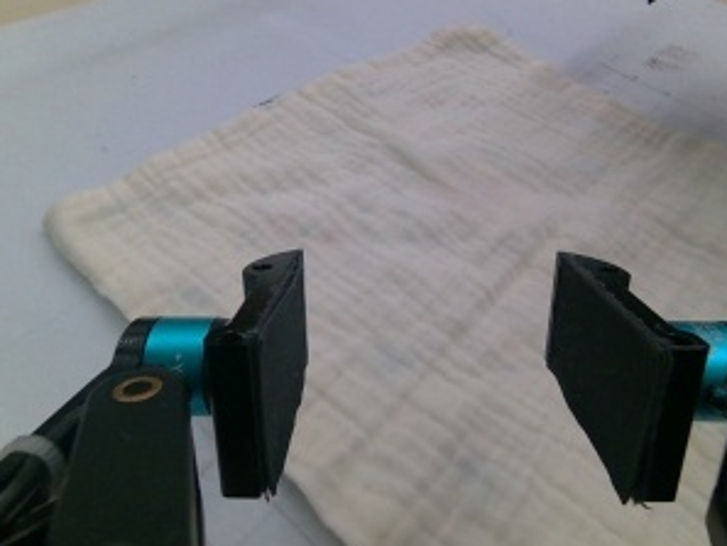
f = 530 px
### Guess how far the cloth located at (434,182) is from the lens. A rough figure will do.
26 cm

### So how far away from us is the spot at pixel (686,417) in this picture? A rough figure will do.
7 cm

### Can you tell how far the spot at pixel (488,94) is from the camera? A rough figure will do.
31 cm

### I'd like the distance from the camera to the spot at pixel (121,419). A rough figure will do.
6 cm

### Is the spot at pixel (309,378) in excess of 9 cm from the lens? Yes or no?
yes

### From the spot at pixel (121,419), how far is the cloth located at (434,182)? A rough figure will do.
21 cm

